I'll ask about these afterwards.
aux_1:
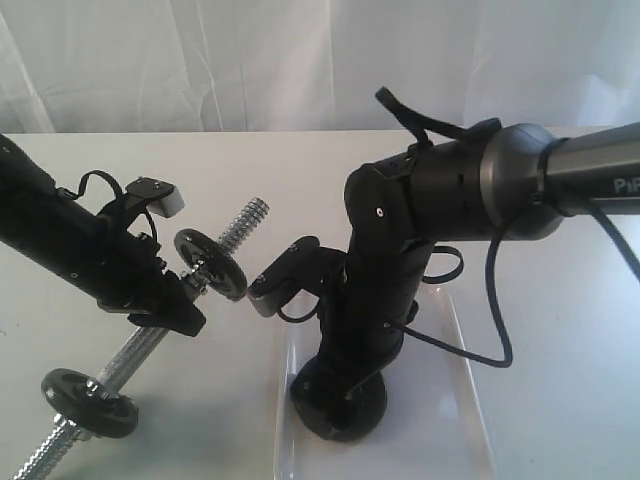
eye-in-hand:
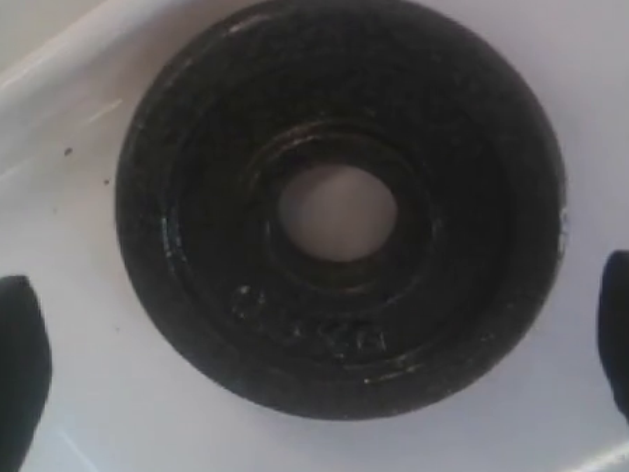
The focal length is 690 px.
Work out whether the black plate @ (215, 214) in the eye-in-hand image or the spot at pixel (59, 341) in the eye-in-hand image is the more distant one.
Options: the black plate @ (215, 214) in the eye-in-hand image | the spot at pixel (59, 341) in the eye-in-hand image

the spot at pixel (59, 341) in the eye-in-hand image

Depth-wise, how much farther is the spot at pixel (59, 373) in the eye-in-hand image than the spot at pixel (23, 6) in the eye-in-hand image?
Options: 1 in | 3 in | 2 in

1 in

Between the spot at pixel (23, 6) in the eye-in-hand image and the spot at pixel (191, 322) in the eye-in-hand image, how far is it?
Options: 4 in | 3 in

3 in

